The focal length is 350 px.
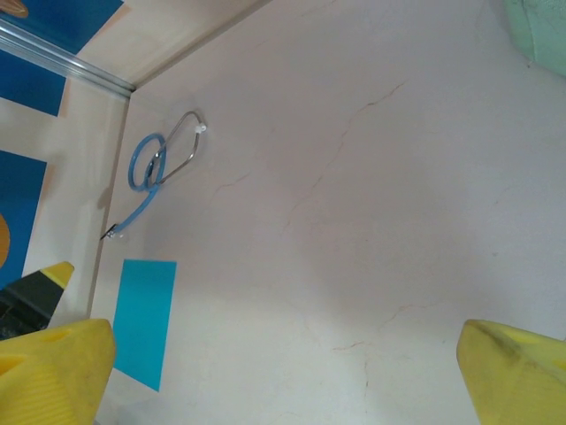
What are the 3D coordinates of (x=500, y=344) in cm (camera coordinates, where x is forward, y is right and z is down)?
(7.7, 4.9, 3.0)

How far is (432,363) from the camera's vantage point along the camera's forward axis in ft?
0.915

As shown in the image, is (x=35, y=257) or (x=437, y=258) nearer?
(x=437, y=258)

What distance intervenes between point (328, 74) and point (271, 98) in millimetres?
95

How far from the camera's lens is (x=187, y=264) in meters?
0.539

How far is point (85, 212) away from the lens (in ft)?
2.636

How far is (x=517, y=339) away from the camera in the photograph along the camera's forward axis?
7.8 cm

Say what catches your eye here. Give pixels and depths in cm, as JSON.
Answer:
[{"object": "paper", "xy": [146, 320], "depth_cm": 59.0}]

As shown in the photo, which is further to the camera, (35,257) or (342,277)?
(35,257)

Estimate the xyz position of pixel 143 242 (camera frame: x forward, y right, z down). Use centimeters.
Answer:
(65.1, -25.8, 5.6)

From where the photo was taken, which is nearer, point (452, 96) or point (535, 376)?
point (535, 376)

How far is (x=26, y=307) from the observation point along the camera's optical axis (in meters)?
0.382

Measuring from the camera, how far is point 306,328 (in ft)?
1.206

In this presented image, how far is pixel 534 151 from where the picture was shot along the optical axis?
0.261m

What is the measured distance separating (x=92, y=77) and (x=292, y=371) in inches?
31.95

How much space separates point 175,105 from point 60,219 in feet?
1.216

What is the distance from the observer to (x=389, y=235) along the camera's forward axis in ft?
1.070

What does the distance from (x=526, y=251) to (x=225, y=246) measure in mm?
348
